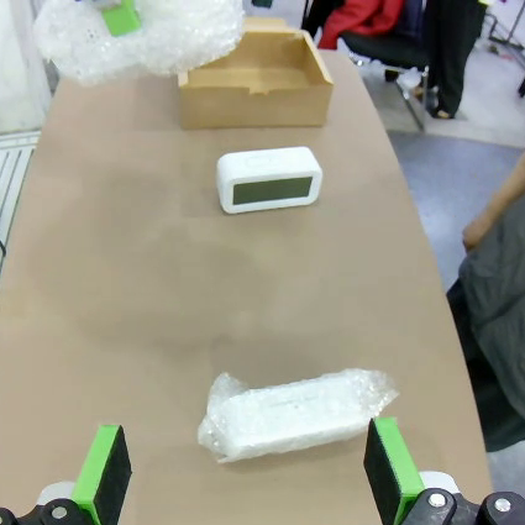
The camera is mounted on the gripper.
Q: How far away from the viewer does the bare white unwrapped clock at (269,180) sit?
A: 57.1 cm
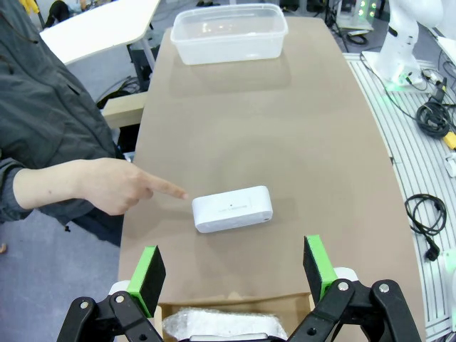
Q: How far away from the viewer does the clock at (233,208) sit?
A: 42.6 cm
